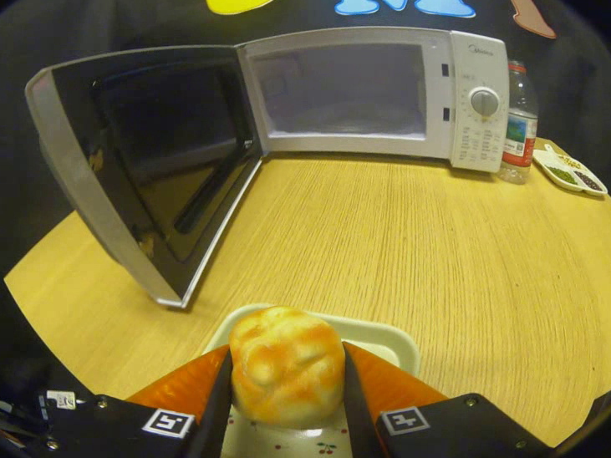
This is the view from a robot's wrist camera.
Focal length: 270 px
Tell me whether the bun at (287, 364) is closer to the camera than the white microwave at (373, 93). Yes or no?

yes

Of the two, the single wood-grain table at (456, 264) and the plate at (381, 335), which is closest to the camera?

The plate sits closer.

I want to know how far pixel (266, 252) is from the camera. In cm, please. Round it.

Estimated at 29 centimetres.

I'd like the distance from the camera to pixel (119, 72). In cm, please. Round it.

Its depth is about 12 centimetres.

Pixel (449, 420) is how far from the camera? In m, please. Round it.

0.05 metres.

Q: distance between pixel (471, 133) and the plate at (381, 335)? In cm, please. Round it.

The distance is about 33 centimetres.

